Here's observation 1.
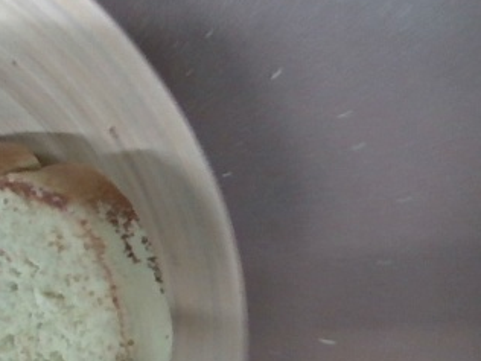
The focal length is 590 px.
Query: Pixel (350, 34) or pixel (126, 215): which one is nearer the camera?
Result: pixel (126, 215)
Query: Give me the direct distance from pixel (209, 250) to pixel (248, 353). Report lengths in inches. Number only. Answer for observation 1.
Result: 2.5
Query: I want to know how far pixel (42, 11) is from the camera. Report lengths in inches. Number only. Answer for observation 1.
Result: 6.6
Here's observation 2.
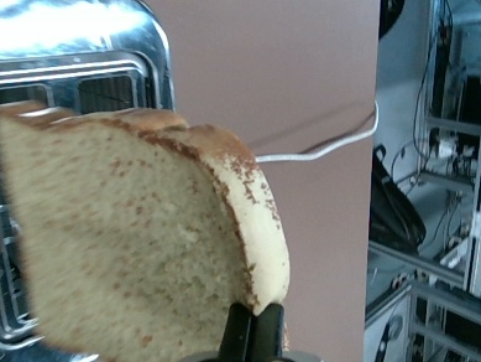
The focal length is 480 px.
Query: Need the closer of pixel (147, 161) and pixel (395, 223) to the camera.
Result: pixel (147, 161)
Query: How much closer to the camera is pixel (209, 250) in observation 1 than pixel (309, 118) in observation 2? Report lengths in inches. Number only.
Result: 19.7
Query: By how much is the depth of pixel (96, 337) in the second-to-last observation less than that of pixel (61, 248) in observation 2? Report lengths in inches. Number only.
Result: 1.7
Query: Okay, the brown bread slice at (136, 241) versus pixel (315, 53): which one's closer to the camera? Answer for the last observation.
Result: brown bread slice at (136, 241)
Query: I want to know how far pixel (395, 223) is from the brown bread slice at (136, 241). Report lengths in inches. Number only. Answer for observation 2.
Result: 63.1
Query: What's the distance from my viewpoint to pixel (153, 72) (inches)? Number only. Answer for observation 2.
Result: 12.3
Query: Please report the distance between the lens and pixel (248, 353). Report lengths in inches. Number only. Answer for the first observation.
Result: 9.2
